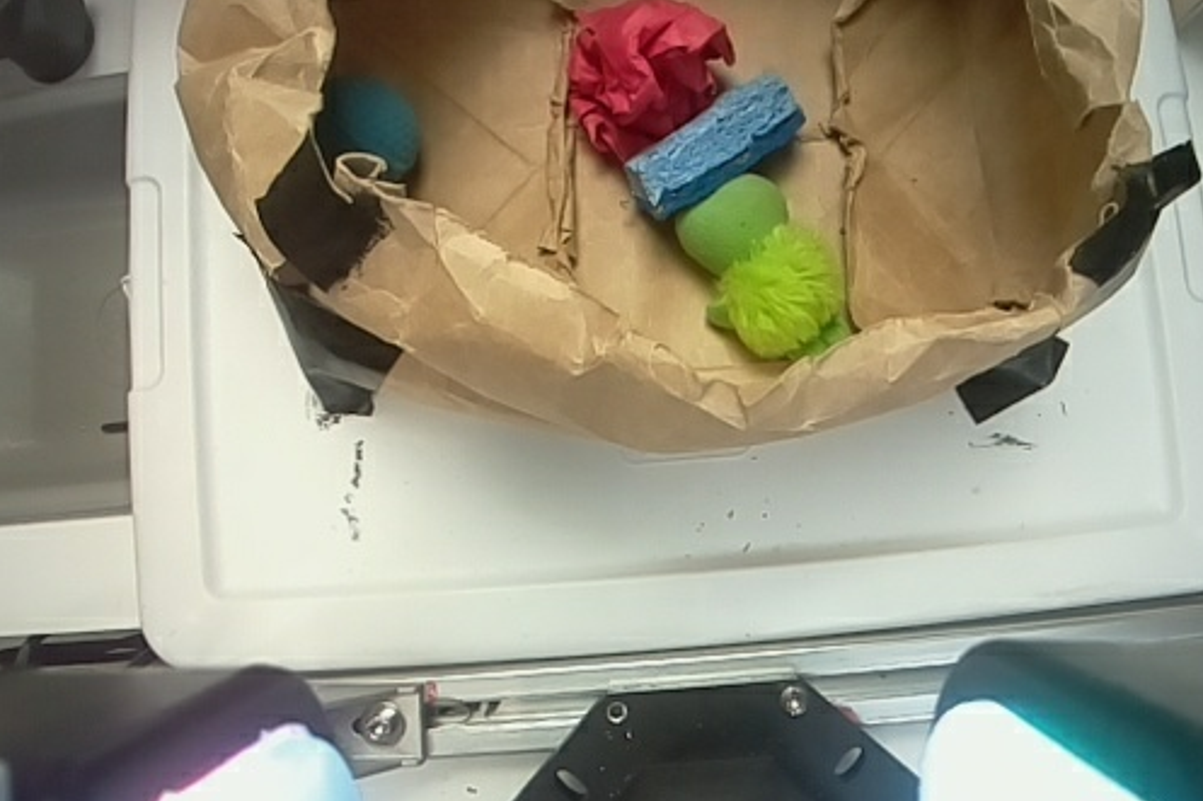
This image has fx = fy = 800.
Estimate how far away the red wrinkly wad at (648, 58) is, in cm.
28.1
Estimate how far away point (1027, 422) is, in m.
0.286
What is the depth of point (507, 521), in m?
0.288
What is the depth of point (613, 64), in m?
0.267
